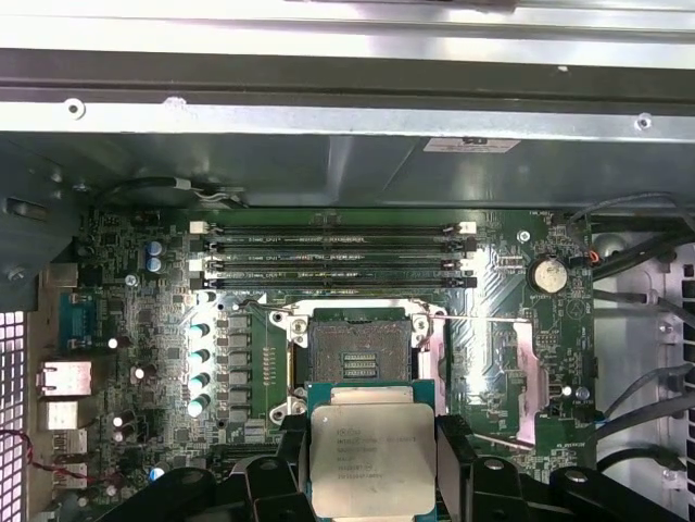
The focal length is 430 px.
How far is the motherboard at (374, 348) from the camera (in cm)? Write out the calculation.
Real span ≈ 30.4 cm
Endpoints: (45, 365), (592, 338)
Span in the image = √((592 - 45)² + (365 - 338)²) = 548 px
Distance from the camera = focal length · real span / span in the image = 430 · 30.4 / 548 = 23.9 cm
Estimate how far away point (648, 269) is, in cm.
28.3
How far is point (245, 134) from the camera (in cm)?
10.2
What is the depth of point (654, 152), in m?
0.148
